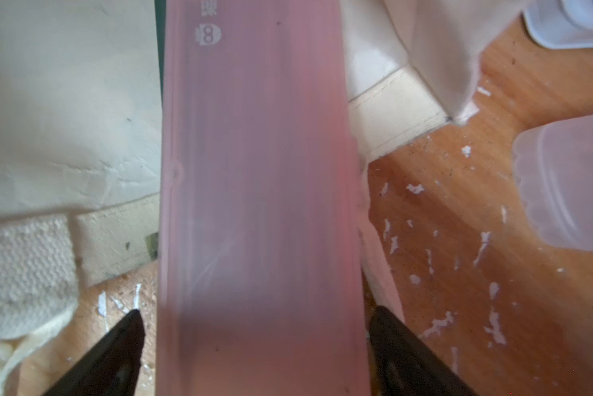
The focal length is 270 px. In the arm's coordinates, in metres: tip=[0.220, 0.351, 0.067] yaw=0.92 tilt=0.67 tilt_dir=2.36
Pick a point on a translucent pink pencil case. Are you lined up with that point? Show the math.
Translucent pink pencil case: at (256, 185)
Spot straight below the gripper: (260, 322)
Gap right in the picture: about -0.003 m
Gap up in the picture: about 0.045 m
Picture right, in the arm's axes = (cos(yaw), sin(yaw)) = (cos(0.92), sin(0.92)) = (0.606, 0.796)
Picture up, in the arm's axes = (-sin(yaw), cos(yaw)) = (-0.796, 0.606)
Move = gap right * picture right + gap up * picture up = -0.003 * (0.606, 0.796) + 0.045 * (-0.796, 0.606) = (-0.038, 0.025) m
Target = tip + move = (0.220, 0.351) + (-0.038, 0.025) = (0.182, 0.376) m
Distance to move = sqrt((-0.038)^2 + 0.025^2) = 0.045 m
Lined up (within 0.02 m)? 0.045 >= 0.02, so no
